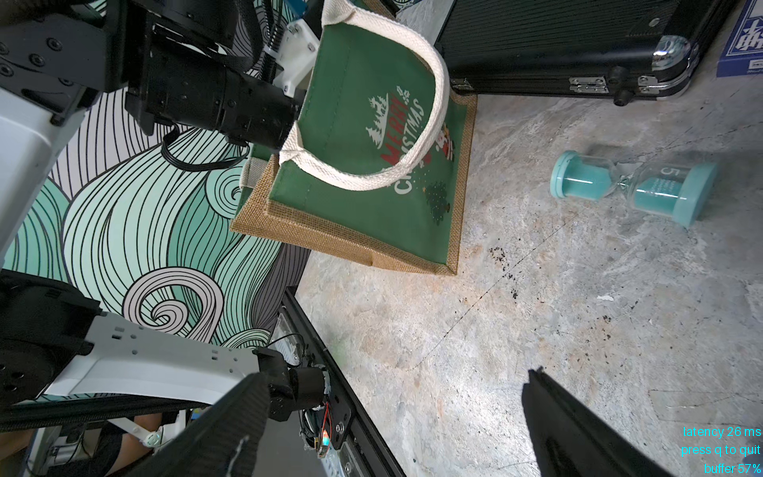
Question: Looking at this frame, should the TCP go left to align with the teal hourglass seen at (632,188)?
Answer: no

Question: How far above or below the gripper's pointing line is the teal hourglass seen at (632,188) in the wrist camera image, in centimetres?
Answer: 2.0 centimetres up

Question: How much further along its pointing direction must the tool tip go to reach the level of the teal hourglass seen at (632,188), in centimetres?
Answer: 16.0 centimetres

